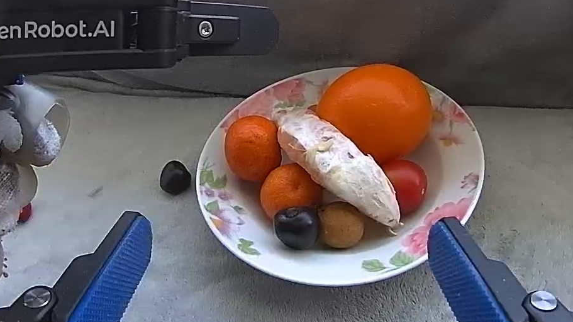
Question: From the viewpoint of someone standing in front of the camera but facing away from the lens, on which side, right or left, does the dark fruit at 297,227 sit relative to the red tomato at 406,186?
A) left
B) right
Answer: A

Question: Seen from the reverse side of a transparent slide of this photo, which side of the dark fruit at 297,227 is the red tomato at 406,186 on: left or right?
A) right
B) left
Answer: B

